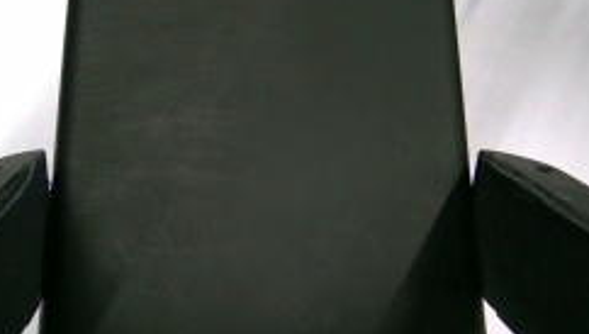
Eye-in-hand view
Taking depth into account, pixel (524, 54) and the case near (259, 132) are 223 mm apart.
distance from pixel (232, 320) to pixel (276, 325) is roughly 7 mm
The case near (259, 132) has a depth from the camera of 90 mm.
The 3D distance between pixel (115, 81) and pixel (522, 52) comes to 236 mm.
